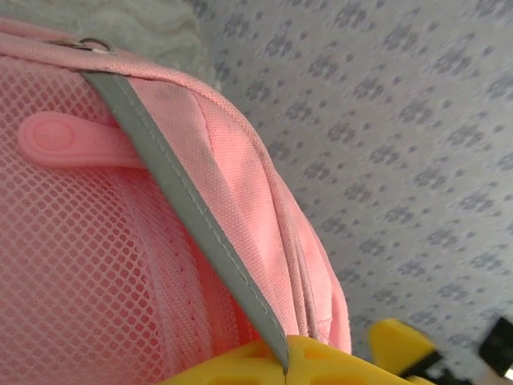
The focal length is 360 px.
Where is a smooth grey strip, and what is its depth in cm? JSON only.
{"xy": [113, 87], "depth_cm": 8.8}
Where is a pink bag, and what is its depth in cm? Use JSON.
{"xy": [105, 300], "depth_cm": 9.2}
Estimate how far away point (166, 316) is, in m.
0.096
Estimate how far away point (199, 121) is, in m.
0.101
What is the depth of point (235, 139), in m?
0.112
